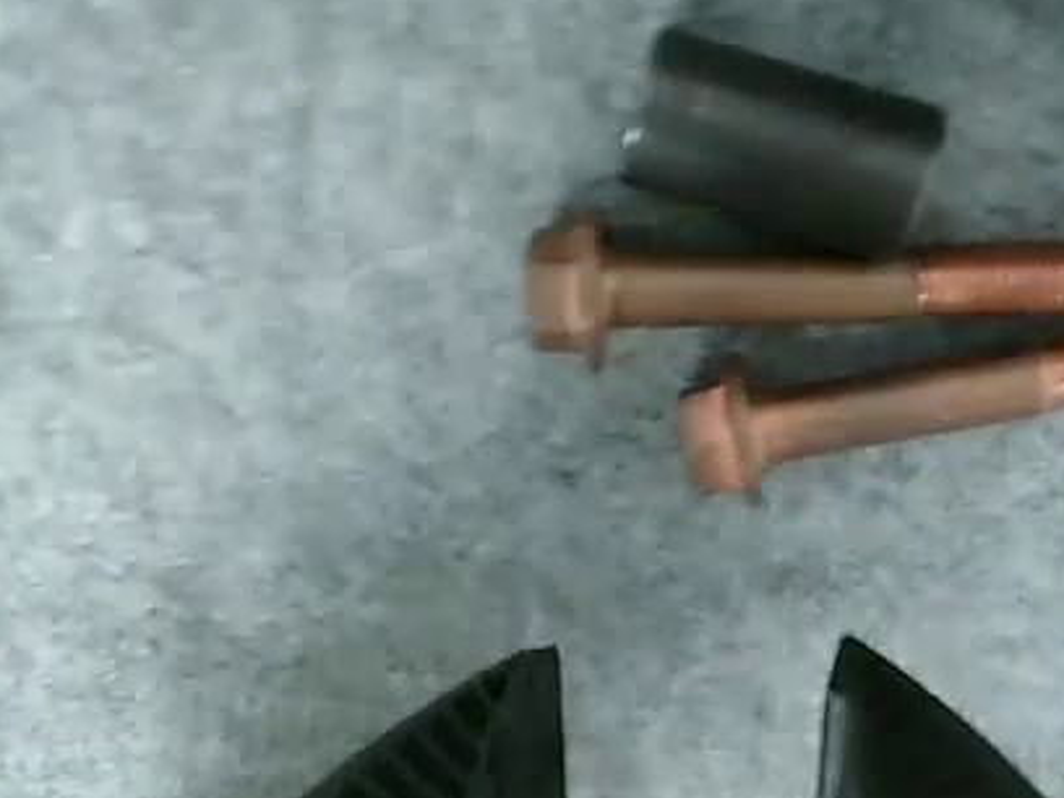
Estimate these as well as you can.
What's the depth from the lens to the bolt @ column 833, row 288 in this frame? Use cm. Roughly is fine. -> about 13 centimeters
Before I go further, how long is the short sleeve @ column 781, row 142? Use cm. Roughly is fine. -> about 3 centimeters
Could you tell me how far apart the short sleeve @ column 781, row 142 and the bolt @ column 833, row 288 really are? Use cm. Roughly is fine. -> about 2 centimeters
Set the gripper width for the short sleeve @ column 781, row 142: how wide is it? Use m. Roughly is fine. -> about 0.02 meters
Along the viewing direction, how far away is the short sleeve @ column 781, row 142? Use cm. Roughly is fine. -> about 12 centimeters
